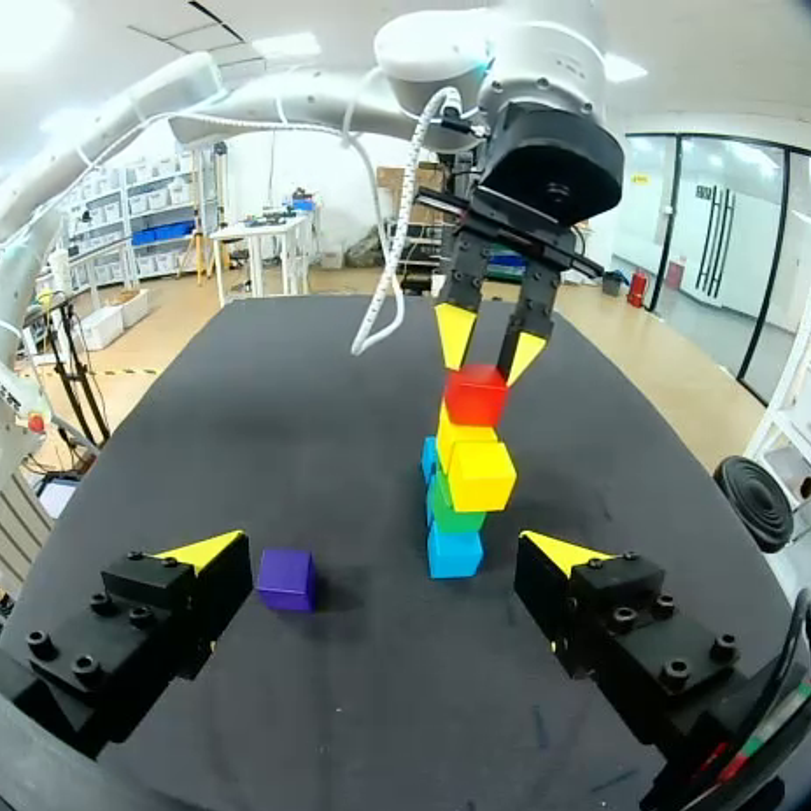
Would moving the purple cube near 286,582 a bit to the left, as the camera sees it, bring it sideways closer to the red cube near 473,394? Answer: no
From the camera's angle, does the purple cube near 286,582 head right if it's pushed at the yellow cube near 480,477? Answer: yes
